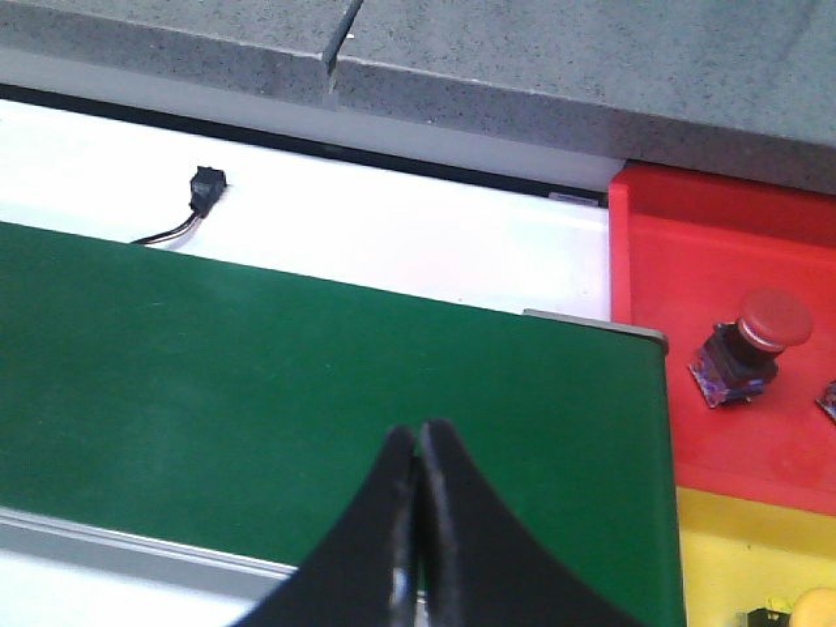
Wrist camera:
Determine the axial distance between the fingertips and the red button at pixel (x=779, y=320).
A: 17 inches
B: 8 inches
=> B
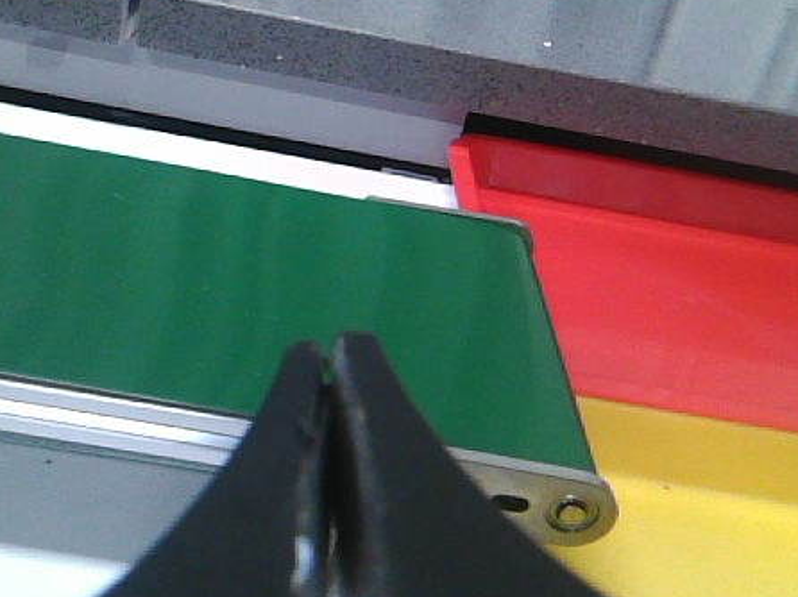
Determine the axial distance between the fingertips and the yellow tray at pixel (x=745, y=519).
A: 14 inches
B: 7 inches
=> B
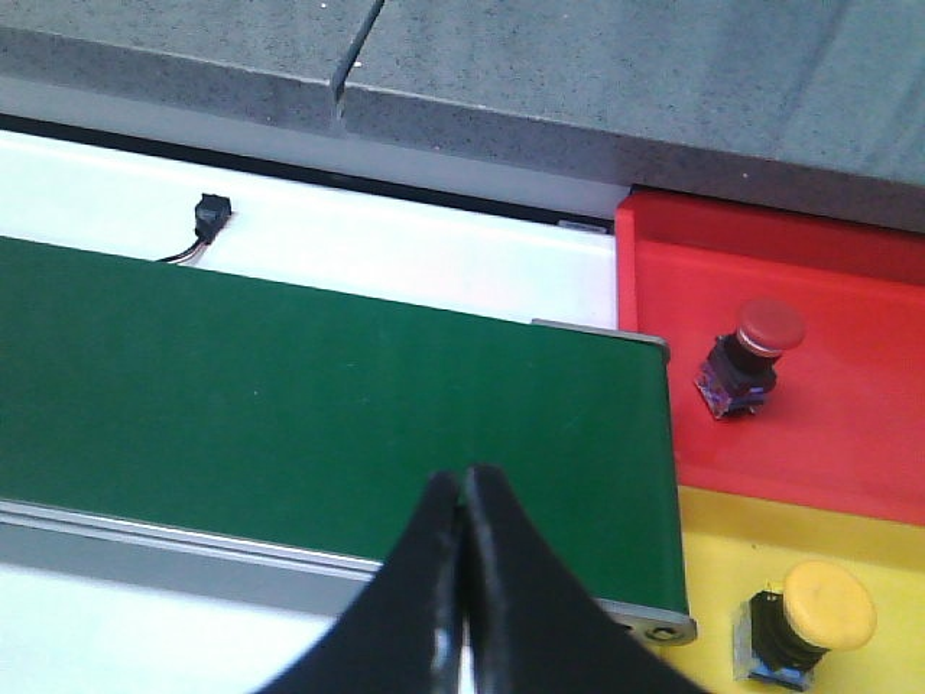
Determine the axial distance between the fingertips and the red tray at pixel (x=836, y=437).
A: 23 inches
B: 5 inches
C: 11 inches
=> C
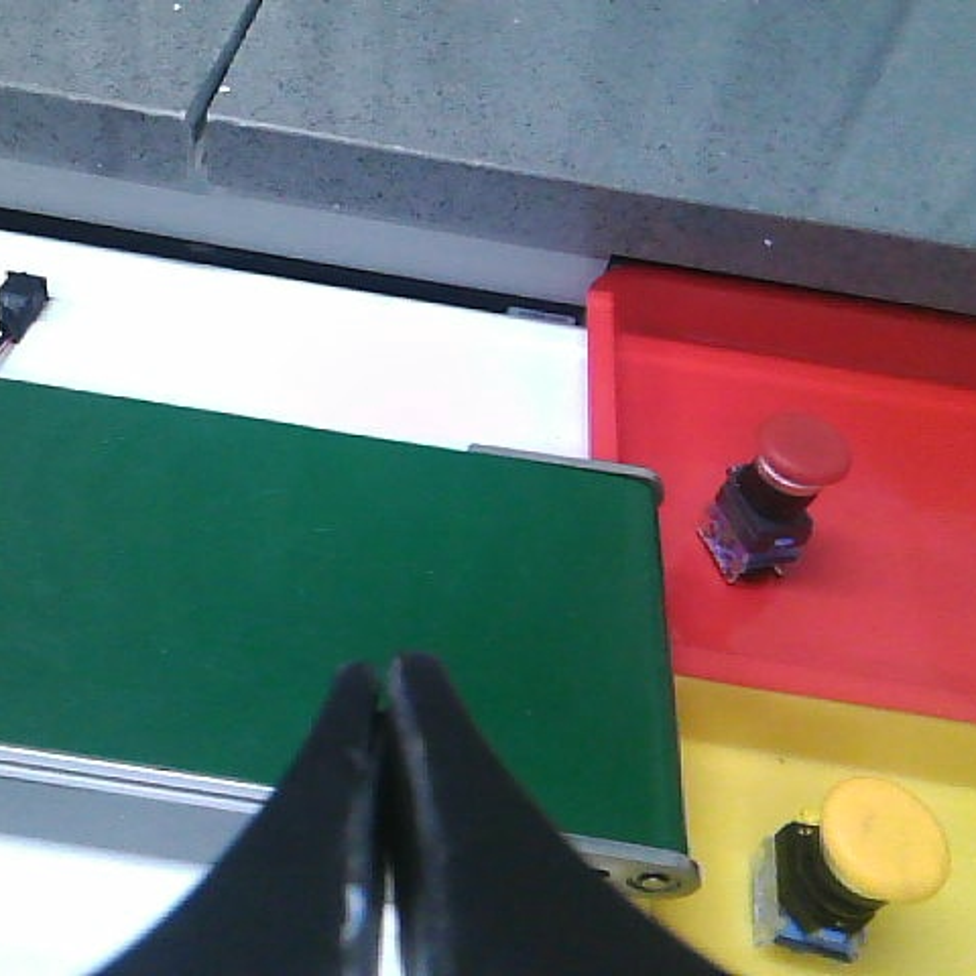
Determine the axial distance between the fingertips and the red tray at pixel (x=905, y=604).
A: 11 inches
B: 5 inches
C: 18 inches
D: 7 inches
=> A
